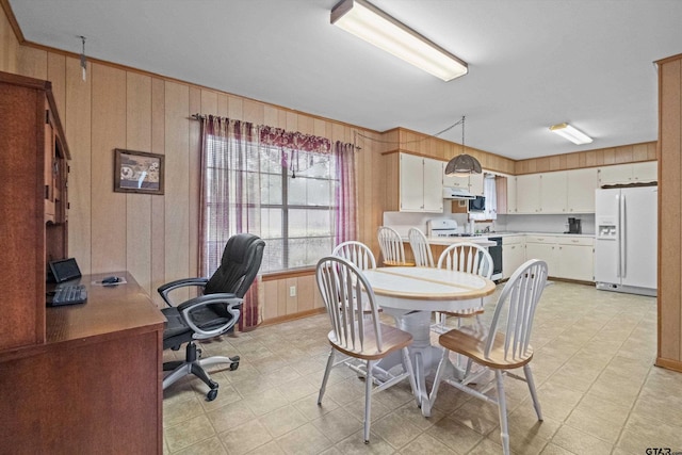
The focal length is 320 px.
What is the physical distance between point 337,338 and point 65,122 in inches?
103

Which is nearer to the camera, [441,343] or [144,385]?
[144,385]

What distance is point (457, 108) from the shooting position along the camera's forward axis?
3648 millimetres

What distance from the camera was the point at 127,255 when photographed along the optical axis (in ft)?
8.84

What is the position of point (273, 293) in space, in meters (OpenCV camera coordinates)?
(-0.75, 0.74, 3.56)

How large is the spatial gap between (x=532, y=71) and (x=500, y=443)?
2.84m

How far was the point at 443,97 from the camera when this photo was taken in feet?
10.9

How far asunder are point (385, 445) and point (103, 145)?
296 centimetres

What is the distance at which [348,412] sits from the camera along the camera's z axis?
193cm

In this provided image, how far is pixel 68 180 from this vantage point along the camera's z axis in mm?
2424

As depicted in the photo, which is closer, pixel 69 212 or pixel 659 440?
pixel 659 440

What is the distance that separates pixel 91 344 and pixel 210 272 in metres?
2.01

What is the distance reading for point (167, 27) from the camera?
2137 mm

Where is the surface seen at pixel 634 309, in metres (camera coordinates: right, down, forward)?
(3.72, 1.04, 4.05)

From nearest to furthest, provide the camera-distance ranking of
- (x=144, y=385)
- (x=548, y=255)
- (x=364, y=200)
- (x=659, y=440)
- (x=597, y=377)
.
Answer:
(x=144, y=385) < (x=659, y=440) < (x=597, y=377) < (x=364, y=200) < (x=548, y=255)

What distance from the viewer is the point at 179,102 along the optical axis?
9.69 ft

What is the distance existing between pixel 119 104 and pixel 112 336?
7.56ft

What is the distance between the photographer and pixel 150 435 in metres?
1.21

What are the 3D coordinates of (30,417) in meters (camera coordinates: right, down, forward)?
(-1.00, 0.61, 1.03)

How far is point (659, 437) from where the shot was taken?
1691 mm

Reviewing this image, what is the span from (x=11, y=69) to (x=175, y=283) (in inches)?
69.1

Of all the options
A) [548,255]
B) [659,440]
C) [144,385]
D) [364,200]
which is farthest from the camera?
[548,255]

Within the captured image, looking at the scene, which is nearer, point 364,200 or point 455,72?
point 455,72
